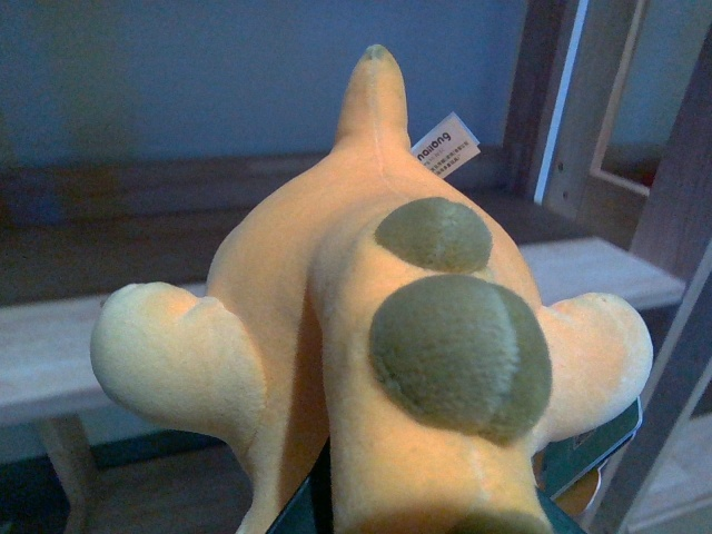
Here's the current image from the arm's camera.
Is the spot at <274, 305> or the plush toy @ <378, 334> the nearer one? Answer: The plush toy @ <378, 334>
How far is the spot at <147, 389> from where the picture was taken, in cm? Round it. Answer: 11 centimeters
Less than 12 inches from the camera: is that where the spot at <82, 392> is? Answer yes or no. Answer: Yes
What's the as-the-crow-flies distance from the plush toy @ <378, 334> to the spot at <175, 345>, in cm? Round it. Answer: 8 centimeters
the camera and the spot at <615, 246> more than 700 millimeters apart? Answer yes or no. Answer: No
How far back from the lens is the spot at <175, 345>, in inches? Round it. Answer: 5 inches
